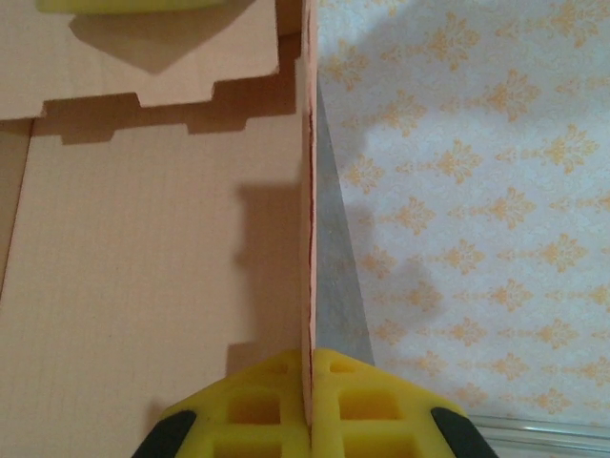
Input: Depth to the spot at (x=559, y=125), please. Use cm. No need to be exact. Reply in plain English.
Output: Looking through the camera, the spot at (x=559, y=125) is about 43 cm away.
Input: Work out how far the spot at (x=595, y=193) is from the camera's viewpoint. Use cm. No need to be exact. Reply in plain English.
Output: The distance from the camera to the spot at (x=595, y=193) comes out to 45 cm.
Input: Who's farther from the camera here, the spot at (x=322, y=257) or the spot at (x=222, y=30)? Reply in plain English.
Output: Looking at the spot at (x=322, y=257) and the spot at (x=222, y=30), the one further back is the spot at (x=322, y=257).
